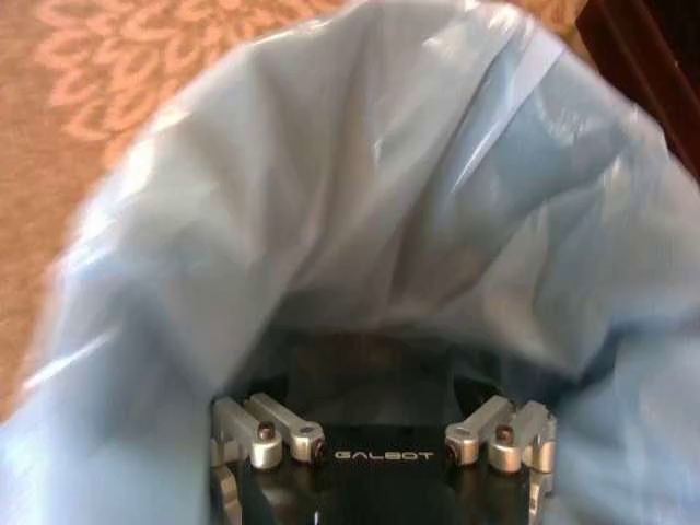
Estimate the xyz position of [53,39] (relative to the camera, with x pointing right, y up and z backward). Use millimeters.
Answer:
(-351, 197, -411)

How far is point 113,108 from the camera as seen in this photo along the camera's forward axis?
0.402 metres

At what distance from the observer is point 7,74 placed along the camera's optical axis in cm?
39.6

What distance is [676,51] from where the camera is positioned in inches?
16.08

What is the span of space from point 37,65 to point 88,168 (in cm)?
11.8

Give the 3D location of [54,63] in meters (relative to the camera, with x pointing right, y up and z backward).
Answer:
(-0.345, 0.174, -0.405)

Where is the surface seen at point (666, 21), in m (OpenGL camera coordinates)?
(0.360, 0.212, -0.412)

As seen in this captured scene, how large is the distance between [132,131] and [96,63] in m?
0.082

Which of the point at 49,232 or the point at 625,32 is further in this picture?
the point at 625,32

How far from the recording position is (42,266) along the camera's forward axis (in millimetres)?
357

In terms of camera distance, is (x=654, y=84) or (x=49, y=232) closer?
(x=49, y=232)

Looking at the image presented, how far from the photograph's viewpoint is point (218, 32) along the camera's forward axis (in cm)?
43.9

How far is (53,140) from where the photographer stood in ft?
1.267

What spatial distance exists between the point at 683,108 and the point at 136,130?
2.062 feet

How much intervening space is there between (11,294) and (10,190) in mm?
86

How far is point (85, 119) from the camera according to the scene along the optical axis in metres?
0.396

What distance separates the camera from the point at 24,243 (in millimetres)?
360

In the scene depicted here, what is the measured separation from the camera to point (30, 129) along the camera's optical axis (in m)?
0.386

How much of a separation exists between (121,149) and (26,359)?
18.2 centimetres

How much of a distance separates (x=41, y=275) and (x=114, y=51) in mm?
208
